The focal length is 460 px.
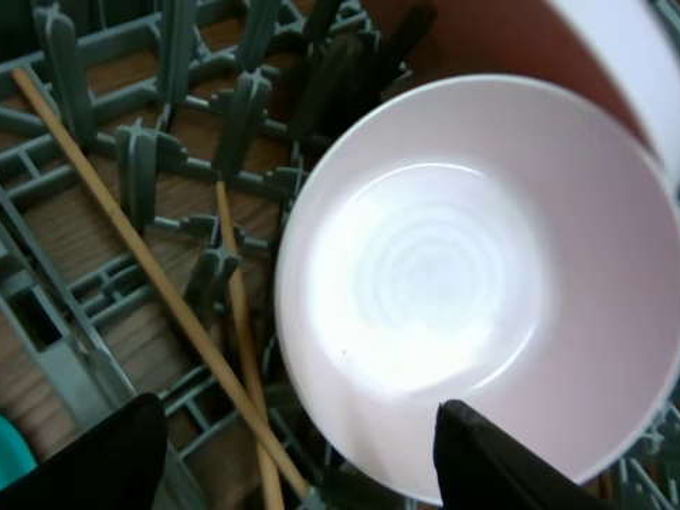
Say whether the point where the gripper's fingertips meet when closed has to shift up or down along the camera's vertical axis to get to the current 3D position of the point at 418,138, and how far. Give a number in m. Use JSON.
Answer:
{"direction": "up", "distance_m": 0.067}

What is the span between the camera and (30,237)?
0.642ft

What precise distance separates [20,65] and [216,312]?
157mm

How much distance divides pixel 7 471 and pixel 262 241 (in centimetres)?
15.0

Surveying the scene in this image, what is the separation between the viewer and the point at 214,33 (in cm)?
28.2

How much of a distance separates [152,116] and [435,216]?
0.177 m

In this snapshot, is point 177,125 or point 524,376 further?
point 177,125

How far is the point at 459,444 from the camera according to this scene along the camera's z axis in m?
0.085

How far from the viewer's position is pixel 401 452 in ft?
0.440

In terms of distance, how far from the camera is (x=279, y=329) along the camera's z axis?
117mm

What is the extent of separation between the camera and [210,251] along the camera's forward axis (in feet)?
0.488

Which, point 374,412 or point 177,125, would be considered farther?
point 177,125

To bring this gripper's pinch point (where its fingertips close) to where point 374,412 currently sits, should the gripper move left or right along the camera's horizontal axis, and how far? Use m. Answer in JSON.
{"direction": "right", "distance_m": 0.019}

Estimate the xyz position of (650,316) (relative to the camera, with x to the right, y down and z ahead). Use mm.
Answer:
(90, 18, 140)

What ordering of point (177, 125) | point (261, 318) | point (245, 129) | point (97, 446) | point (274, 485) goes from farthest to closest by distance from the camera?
1. point (177, 125)
2. point (261, 318)
3. point (245, 129)
4. point (274, 485)
5. point (97, 446)

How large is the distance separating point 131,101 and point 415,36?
6.01 inches

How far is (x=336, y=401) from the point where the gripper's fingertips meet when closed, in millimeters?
37

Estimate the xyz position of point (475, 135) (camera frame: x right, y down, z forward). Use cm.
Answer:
(3.9, -3.5, 13.9)

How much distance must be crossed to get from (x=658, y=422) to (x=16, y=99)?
0.410 m

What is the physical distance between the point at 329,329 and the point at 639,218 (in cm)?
9.6

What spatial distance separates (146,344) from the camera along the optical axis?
0.710 ft

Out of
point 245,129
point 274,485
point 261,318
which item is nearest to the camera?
point 274,485

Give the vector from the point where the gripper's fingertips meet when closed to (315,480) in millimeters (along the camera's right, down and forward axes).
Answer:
(-3, 70, 116)

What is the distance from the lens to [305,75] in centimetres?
27.3

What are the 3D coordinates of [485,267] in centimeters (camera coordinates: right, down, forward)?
(4.8, 0.4, 15.7)

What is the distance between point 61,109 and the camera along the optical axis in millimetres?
199

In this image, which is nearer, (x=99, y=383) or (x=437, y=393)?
(x=99, y=383)
